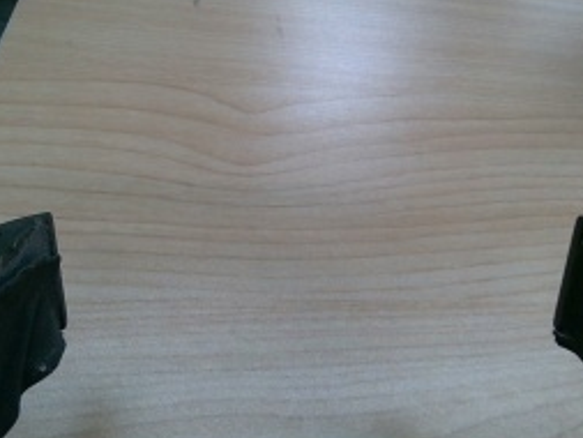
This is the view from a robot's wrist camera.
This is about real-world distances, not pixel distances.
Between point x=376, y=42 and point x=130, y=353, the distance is 16.1 cm.
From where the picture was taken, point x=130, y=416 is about 10.8 cm away.
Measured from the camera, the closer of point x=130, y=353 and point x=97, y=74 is point x=130, y=353.
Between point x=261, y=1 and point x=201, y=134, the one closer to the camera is point x=201, y=134.
